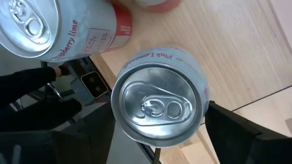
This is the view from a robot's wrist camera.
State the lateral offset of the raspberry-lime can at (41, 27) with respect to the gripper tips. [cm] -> Left: 7.4cm.
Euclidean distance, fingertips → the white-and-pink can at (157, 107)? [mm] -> 18mm.
